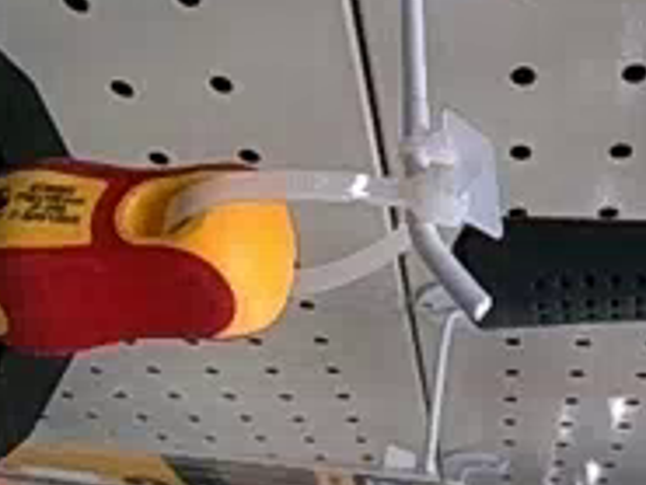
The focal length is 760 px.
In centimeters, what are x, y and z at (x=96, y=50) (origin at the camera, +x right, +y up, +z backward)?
(-6.0, 5.1, -21.2)

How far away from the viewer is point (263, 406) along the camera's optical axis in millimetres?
396

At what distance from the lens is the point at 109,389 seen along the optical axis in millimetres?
399

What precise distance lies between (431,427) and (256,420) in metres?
0.094

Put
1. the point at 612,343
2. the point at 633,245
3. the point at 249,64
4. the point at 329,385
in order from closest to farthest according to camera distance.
the point at 633,245 < the point at 249,64 < the point at 612,343 < the point at 329,385

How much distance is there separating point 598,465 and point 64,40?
1.176 ft

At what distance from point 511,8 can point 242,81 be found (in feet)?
0.250

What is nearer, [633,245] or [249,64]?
[633,245]

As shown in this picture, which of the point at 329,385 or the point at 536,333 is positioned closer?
the point at 536,333

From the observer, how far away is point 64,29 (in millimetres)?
207

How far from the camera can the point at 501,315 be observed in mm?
138

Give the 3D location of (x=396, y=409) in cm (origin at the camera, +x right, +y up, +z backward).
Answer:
(3.8, -8.6, -38.3)

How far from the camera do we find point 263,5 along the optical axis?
19.1 centimetres

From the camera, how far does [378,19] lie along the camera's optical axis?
18.8cm

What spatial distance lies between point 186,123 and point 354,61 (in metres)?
0.058

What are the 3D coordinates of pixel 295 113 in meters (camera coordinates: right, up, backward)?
(-0.007, 0.037, -0.221)

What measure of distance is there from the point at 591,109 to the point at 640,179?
0.035 m

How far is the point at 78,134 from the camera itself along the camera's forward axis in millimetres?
241

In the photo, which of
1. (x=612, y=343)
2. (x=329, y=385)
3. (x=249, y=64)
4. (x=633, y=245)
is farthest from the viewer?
(x=329, y=385)

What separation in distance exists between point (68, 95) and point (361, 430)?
0.252 metres

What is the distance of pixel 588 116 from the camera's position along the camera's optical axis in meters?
0.205

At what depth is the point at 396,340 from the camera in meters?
0.323
